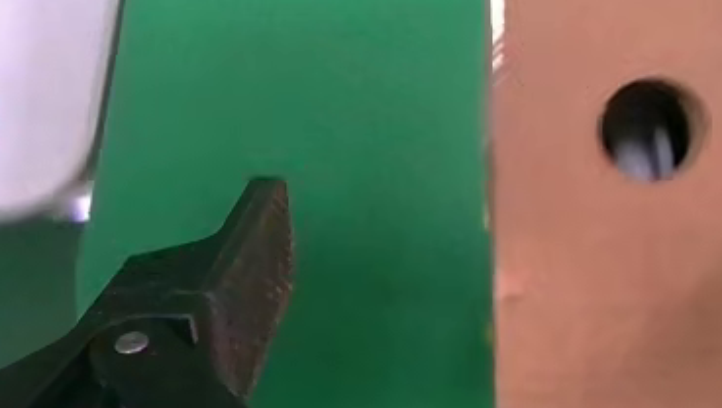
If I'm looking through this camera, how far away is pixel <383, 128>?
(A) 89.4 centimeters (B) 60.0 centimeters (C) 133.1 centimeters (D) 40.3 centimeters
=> D
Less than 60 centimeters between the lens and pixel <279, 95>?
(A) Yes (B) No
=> A
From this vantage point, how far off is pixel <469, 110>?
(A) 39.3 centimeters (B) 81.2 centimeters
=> A
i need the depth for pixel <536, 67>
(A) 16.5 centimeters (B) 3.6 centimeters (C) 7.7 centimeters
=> A
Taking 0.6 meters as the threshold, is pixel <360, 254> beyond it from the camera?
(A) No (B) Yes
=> A
